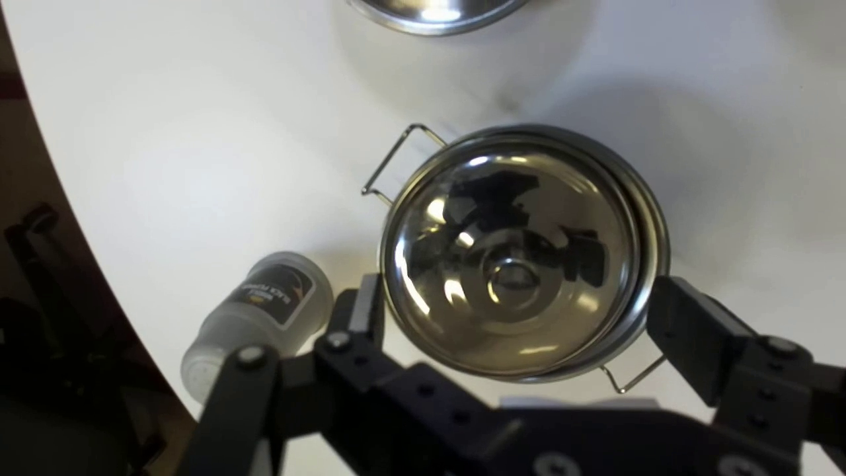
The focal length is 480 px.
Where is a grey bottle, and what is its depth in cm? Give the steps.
Position in the image: (270, 304)
Endpoints: (188, 393), (319, 268)
Size in the image = sqrt((319 - 188)**2 + (393 - 268)**2) = 181 px
Actual size ~ 8.0 cm
Distance from the camera = focal length * actual size / size in the image = 480 * 8.0 / 181 = 21.2 cm
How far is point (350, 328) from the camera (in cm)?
12.3
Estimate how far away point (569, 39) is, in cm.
18.4
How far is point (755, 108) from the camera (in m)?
0.18
